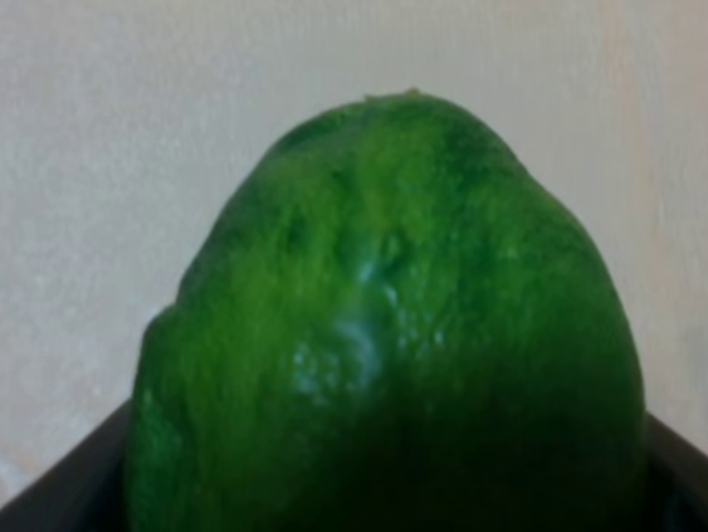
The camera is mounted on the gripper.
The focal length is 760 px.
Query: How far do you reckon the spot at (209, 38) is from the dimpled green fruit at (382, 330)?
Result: 180 mm
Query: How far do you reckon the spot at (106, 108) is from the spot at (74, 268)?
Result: 54 mm
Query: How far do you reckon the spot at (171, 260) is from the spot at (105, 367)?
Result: 45 mm
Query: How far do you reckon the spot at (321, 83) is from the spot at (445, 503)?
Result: 177 mm
